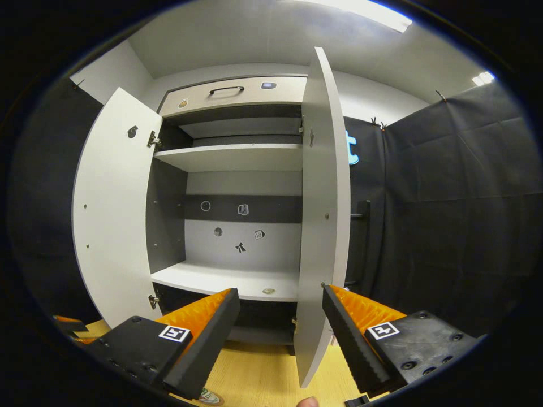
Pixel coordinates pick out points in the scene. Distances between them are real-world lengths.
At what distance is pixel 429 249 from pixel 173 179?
1274mm

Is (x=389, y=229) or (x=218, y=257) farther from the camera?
(x=389, y=229)

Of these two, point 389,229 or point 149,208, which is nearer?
point 149,208

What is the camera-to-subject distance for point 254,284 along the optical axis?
0.524m

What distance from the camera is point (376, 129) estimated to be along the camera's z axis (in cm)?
109.7

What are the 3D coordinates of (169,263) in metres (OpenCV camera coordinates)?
(-0.398, 0.258, 0.588)

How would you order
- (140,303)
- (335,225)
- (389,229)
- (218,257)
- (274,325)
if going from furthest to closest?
(389,229) → (218,257) → (274,325) → (140,303) → (335,225)

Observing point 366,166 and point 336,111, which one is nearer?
point 336,111

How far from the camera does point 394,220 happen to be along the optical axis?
37.51 inches

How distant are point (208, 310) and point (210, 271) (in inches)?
23.15

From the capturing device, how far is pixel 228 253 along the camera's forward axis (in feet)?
2.420

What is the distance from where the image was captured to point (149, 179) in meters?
0.473

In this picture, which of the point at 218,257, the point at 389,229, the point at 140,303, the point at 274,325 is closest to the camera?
the point at 140,303

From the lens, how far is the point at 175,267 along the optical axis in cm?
60.3

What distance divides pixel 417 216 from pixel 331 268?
969 millimetres

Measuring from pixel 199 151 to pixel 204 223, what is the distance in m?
0.392

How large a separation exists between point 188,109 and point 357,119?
1.185 metres

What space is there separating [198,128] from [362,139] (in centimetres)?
104.6

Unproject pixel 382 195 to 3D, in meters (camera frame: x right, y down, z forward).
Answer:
(0.734, -0.066, 1.039)

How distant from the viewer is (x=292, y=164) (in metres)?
0.633

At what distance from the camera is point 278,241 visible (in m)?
0.734

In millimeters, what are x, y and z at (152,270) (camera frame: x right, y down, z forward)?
(-404, 252, 475)

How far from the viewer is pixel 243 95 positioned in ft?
1.497
